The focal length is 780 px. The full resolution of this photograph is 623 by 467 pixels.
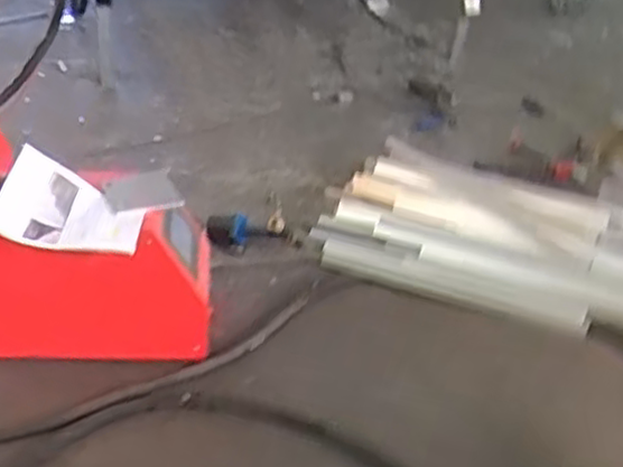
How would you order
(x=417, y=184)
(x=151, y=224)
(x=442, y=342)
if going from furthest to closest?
(x=417, y=184)
(x=442, y=342)
(x=151, y=224)

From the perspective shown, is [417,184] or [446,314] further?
[417,184]

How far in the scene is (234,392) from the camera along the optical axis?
1.642 m

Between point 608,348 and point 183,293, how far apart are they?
1.001 meters

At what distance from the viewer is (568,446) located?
5.374ft

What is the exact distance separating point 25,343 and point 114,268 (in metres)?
0.304

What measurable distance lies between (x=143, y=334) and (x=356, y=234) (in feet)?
2.373

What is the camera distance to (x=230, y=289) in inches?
77.31

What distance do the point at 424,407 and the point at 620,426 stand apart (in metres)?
0.398

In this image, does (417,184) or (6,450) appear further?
(417,184)

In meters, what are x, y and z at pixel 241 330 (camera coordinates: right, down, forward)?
(-0.162, 0.225, 1.797)

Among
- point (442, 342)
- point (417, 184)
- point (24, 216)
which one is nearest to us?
point (24, 216)

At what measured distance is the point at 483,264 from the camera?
2.019 metres

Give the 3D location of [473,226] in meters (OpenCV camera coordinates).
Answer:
(0.415, -0.016, 2.084)

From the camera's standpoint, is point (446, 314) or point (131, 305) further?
point (446, 314)

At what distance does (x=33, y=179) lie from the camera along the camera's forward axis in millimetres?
1507

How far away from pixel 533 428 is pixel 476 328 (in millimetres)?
308

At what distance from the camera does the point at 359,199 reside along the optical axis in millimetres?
2225

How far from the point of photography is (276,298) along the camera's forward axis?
192.9 centimetres

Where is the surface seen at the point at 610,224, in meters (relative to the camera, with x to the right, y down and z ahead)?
(0.753, -0.021, 2.082)

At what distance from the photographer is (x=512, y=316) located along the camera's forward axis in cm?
195.9

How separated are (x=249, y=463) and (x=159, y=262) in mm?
422

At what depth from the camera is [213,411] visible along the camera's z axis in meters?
1.581
